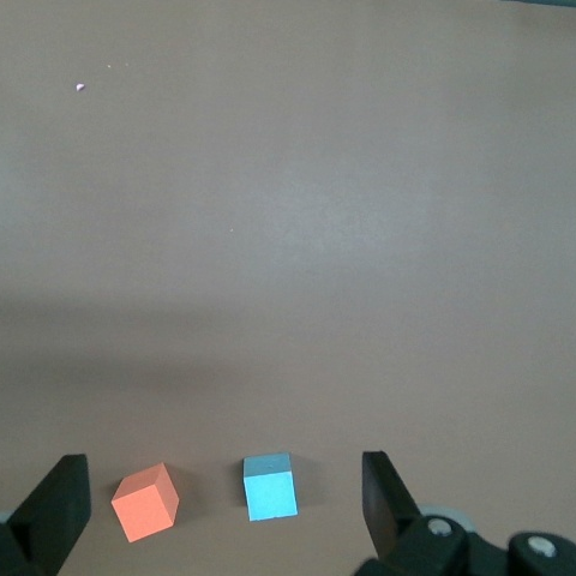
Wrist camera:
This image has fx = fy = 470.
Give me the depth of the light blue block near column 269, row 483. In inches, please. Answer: 23 inches
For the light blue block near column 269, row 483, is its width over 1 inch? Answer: yes
